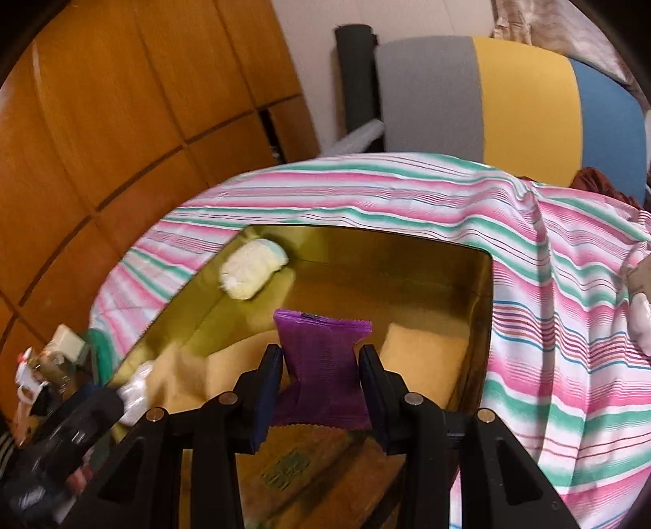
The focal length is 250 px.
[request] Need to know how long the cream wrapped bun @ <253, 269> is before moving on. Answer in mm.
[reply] Maybe 81 mm.
